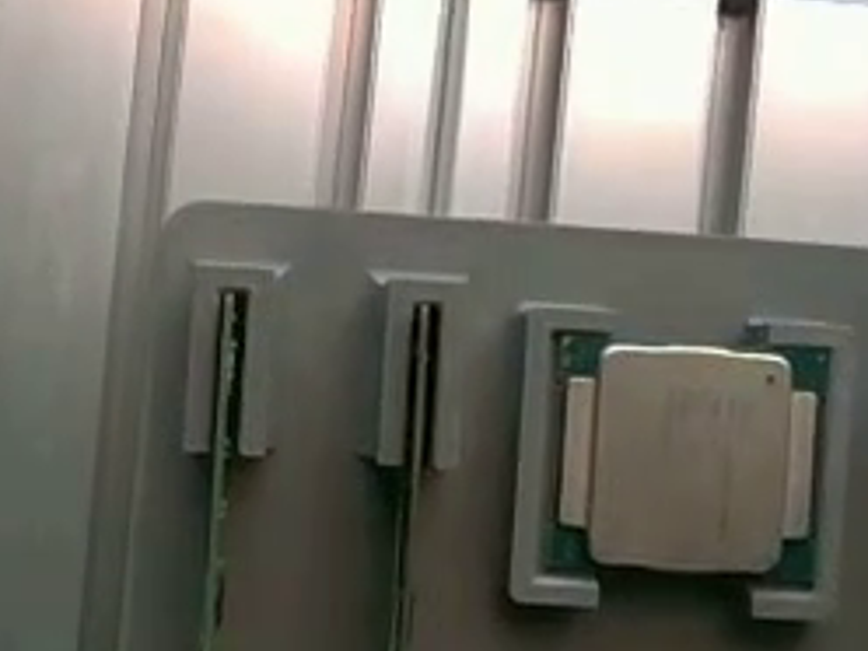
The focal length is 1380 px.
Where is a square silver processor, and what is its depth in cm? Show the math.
Position in the image: (694, 421)
Endpoints: (684, 573), (696, 349)
Apparent size = √((696 − 684)² + (573 − 349)²) = 224 px
Actual size ≈ 4.3 cm
Depth = focal length × actual size / apparent size = 1380 × 4.3 / 224 = 26.5 cm
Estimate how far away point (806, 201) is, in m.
0.29
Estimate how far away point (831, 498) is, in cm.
26.8
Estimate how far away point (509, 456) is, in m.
0.28
